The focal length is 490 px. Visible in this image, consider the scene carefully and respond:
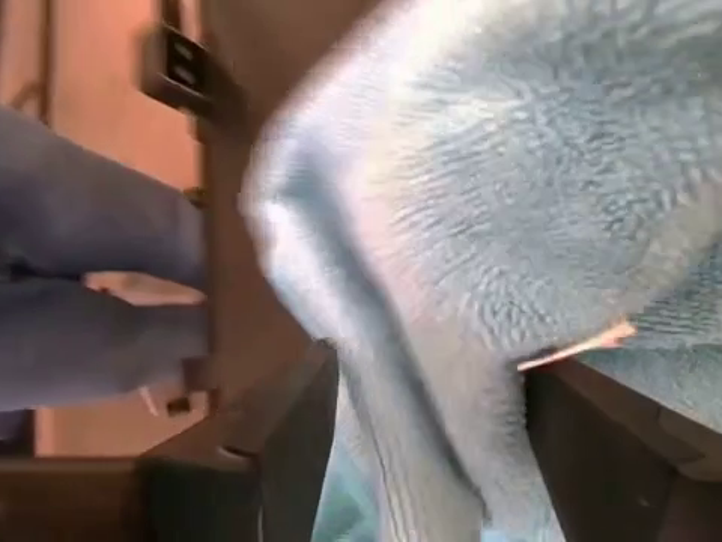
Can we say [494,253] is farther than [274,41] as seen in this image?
No

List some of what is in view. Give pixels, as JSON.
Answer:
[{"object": "teal towel", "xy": [406, 375]}]

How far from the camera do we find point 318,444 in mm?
86

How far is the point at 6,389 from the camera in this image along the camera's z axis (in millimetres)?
626

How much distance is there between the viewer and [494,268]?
10.1 centimetres

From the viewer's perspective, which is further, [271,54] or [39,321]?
[39,321]

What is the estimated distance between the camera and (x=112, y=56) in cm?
178.2

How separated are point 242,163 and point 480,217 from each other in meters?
0.287

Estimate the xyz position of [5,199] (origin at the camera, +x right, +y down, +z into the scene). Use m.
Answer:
(-0.418, -0.084, 0.592)

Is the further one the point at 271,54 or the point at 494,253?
the point at 271,54

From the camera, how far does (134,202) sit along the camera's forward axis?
2.363 feet

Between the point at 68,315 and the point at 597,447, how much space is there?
727 mm

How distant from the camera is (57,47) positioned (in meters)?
1.960

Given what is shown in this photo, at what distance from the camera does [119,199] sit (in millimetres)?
702

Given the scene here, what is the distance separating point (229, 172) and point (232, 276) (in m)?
0.077

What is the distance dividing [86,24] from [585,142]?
89.75 inches

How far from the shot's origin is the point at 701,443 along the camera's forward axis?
0.061 m

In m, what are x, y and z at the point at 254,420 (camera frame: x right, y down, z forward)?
(-0.015, 0.021, 0.068)
